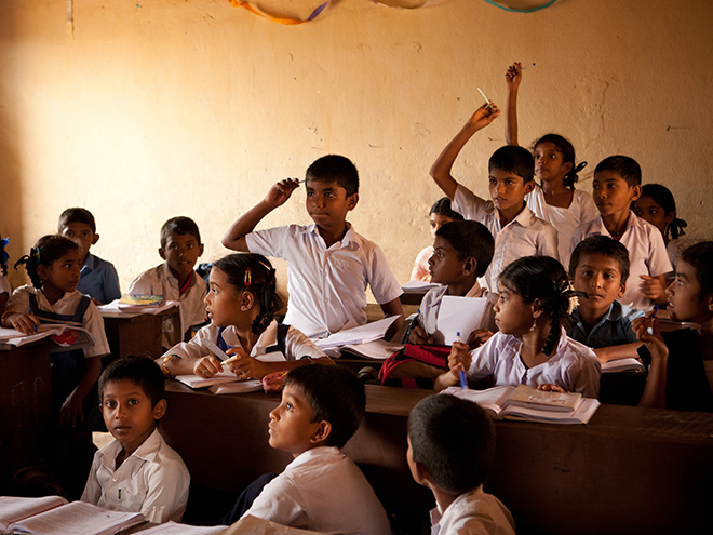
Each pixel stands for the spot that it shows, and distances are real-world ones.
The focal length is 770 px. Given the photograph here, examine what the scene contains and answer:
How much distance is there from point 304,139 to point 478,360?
361 centimetres

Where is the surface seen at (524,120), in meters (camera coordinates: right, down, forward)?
(1.08, -0.94, 4.96)

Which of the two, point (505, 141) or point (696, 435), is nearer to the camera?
point (696, 435)

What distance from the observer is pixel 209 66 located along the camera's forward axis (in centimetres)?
577

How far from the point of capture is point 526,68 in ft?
16.2

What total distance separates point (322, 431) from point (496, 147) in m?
3.57

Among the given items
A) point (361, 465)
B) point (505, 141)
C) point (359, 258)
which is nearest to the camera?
point (361, 465)

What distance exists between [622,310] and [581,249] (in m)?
0.24

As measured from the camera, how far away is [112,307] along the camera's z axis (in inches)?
139

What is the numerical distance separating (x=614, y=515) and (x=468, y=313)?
3.24 feet

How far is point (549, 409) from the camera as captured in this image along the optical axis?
1.74 m

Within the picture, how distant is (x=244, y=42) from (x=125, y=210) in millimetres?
1645

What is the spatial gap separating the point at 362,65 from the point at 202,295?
2285mm

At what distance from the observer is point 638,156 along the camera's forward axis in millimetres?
4741

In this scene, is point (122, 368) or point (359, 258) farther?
point (359, 258)

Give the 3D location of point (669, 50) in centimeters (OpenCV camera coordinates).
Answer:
(187, -130, 464)

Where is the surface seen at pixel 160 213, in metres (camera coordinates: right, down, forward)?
(-1.55, -0.43, 6.02)

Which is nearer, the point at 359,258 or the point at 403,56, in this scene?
the point at 359,258

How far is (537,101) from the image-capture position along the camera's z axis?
194 inches

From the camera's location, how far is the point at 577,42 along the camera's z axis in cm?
481

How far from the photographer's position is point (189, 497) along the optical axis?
214 centimetres

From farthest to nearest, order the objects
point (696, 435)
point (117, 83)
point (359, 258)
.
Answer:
point (117, 83) → point (359, 258) → point (696, 435)

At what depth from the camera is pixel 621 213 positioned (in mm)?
3459
